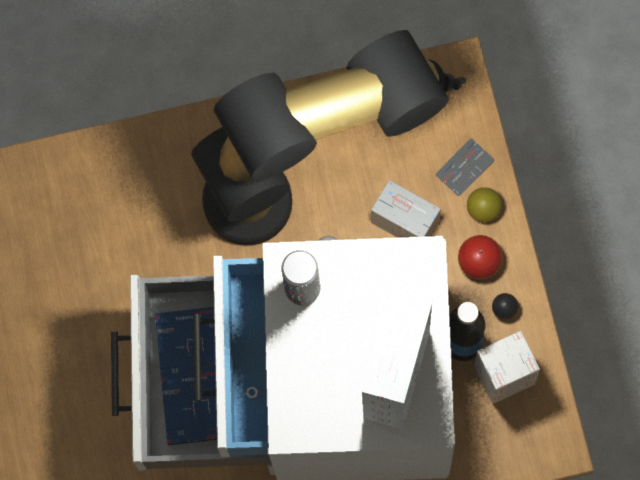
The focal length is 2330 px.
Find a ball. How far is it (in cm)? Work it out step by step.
Location: (505, 306)
Edges: (492, 306), (518, 306)
Span in pixels = 518 − 492 = 26 px
Physical span ≈ 4.1 cm
Depth = focal length × physical span ÷ span in pixels = 2330 × 4.1 ÷ 26 = 367.4 cm
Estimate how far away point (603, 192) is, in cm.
440.6
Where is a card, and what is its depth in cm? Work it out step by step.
Location: (465, 167)
Edges: (446, 185), (482, 149)
Span in pixels = √((482 − 446)² + (185 − 149)²) = 51 px
Physical span ≈ 8.4 cm
Depth = focal length × physical span ÷ span in pixels = 2330 × 8.4 ÷ 51 = 383.8 cm
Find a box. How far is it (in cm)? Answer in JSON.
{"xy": [506, 367], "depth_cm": 355.5}
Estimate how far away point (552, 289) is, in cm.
436.3
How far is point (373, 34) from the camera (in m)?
4.494
